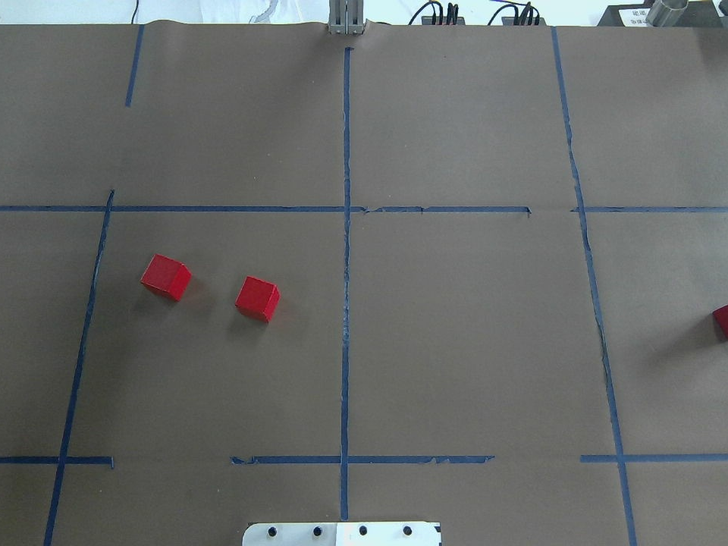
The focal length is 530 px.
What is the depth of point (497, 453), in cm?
76.1
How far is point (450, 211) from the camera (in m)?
0.897
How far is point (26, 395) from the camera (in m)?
0.786
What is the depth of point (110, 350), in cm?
80.8
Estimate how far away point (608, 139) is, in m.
0.948
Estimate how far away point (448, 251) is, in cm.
87.4
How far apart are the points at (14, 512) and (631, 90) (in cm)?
121.3
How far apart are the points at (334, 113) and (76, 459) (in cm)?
69.5
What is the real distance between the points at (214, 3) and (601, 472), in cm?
120.2
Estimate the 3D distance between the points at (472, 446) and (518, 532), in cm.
12.5
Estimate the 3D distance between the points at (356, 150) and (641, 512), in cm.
70.6
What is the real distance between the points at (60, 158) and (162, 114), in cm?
19.1
